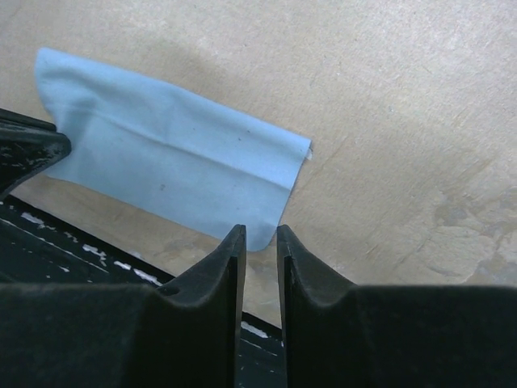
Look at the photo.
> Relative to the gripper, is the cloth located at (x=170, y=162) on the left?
Yes.
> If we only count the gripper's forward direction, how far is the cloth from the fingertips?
1.5 inches.
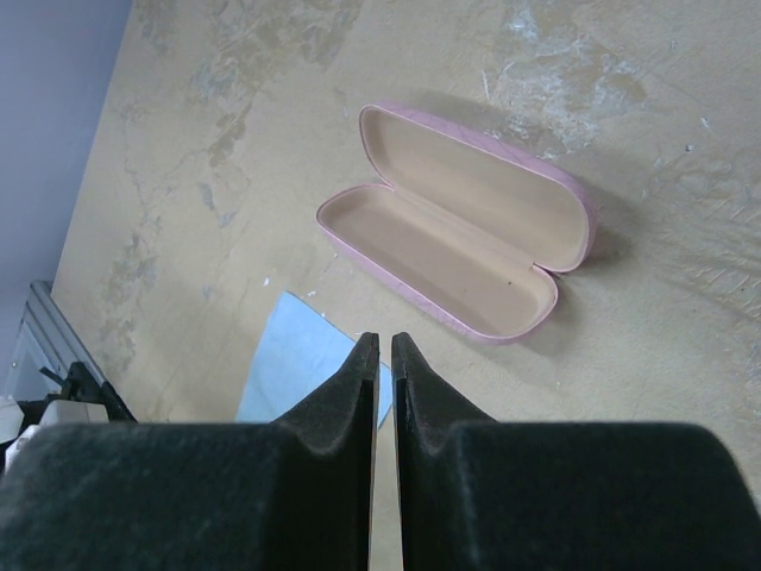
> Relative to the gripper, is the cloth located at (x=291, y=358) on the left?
Yes.
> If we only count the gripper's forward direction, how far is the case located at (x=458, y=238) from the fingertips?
5.0 inches.
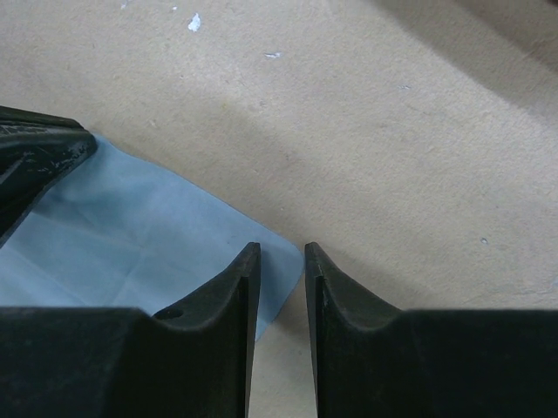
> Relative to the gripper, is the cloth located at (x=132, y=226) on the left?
Yes.
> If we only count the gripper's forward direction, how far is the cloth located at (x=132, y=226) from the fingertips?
0.6 inches.
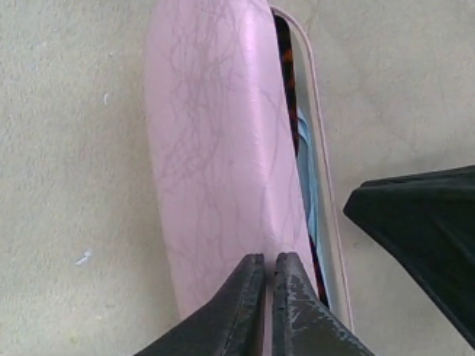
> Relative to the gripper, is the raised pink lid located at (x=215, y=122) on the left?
Yes.
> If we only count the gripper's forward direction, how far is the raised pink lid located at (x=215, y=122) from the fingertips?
1.3 inches.
